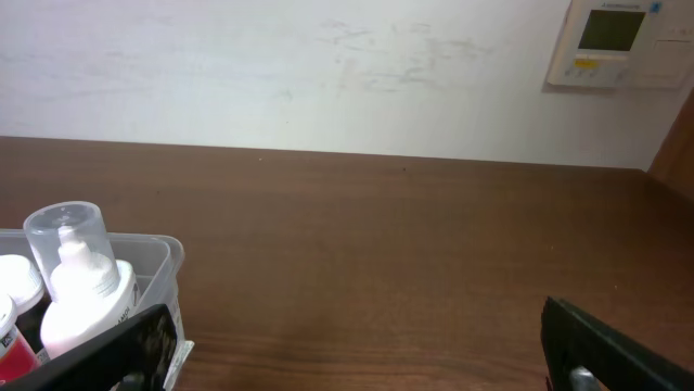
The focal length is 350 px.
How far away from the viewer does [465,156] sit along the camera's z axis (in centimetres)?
65.5

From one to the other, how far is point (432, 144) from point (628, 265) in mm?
341

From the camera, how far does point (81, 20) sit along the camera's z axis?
53.9 centimetres

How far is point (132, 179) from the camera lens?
0.508 meters

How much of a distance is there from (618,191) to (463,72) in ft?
1.032

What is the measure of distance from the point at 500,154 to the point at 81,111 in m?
0.748

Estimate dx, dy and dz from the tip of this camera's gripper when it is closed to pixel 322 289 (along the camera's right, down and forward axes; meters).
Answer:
(-0.020, 0.056, 0.243)

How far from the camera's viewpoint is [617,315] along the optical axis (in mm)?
328

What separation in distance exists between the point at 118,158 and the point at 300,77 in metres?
0.324

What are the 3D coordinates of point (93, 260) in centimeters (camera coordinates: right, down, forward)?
(-13.0, 3.4, 18.1)

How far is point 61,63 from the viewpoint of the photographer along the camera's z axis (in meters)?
0.567

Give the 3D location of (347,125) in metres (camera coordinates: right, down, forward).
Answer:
(0.006, -0.122, 0.625)

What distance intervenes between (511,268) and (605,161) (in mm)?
436

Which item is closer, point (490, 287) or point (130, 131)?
point (490, 287)

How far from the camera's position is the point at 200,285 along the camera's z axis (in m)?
0.333

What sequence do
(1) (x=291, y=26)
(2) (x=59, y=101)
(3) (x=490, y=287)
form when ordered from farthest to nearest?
(2) (x=59, y=101), (1) (x=291, y=26), (3) (x=490, y=287)

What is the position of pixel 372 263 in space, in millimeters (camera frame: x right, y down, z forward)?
(30, 74, 376)

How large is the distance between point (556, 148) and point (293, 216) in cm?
50.9

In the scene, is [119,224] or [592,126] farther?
[592,126]

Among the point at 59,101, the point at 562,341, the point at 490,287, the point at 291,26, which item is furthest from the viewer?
the point at 59,101

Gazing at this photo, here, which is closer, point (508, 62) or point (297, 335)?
point (297, 335)

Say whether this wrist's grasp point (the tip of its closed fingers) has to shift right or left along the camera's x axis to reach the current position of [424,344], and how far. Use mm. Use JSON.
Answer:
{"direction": "right", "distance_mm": 67}

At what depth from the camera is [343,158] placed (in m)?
0.619

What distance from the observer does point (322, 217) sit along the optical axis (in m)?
0.448

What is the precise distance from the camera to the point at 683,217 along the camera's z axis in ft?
1.636

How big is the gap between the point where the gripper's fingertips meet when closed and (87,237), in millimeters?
155

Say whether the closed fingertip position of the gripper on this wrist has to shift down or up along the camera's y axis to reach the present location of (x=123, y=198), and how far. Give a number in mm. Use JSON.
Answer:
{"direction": "up", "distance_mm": 30}
